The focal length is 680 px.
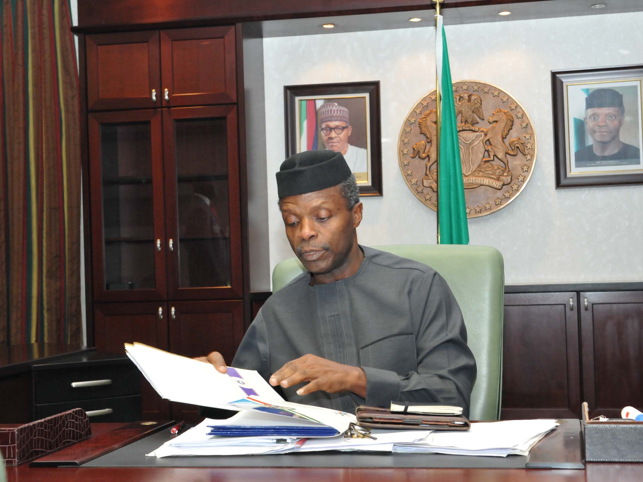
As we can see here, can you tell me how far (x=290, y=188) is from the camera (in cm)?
165

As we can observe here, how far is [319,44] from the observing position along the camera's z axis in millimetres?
4059

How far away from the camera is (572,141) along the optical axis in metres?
3.80

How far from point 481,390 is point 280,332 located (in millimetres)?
517

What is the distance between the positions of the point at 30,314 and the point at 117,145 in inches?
44.3

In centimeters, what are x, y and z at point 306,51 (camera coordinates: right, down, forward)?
(-9, -113, 407)

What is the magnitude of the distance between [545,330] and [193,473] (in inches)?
108

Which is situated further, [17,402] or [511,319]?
[511,319]

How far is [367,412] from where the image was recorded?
1090 mm

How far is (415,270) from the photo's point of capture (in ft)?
5.66

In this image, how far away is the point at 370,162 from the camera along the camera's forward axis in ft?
13.1

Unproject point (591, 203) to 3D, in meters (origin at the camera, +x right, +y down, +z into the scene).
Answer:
(1.51, -0.21, 3.80)

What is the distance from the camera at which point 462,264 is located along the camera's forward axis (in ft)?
5.74

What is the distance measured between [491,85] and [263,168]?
1397 millimetres

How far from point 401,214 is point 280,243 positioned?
29.1 inches

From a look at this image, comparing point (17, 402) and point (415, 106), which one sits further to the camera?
point (415, 106)

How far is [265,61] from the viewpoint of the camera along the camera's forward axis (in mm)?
4116

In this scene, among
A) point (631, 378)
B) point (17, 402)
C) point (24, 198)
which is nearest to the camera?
point (17, 402)

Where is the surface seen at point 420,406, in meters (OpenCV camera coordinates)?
(0.16, 0.27, 1.11)

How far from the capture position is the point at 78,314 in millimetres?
4092

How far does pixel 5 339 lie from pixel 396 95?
2.67m

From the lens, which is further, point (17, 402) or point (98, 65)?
point (98, 65)

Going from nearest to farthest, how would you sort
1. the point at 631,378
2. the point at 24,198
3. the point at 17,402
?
the point at 17,402 → the point at 631,378 → the point at 24,198
